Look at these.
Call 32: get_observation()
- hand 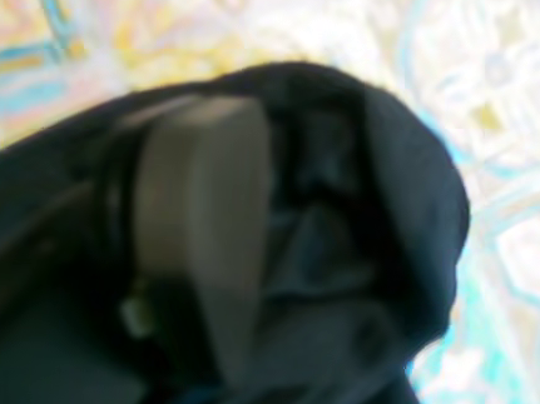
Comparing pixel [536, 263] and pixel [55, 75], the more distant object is pixel [536, 263].
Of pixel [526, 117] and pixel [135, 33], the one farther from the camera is pixel [526, 117].
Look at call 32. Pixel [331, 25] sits 9.2 inches from the camera.
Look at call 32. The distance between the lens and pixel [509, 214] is 9.5 inches.
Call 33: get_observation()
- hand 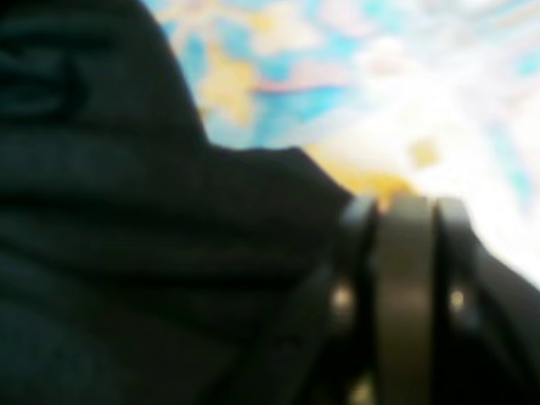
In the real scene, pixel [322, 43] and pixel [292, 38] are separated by 0.3 inches, point to point.
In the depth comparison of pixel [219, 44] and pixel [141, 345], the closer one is pixel [141, 345].
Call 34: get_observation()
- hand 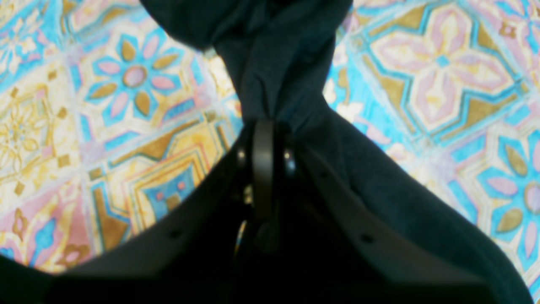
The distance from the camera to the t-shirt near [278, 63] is 4.8 inches.
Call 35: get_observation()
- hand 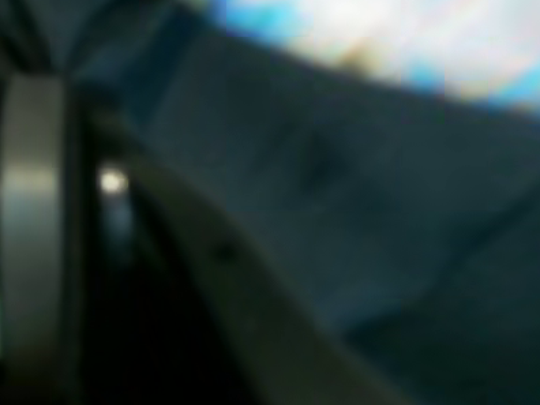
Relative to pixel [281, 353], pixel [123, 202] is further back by 0.9 inches.
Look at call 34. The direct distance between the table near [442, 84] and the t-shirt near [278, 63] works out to 3.9 inches.
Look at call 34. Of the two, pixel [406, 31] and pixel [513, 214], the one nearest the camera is pixel [513, 214].
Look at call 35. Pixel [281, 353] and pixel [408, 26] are 6.5 inches apart.
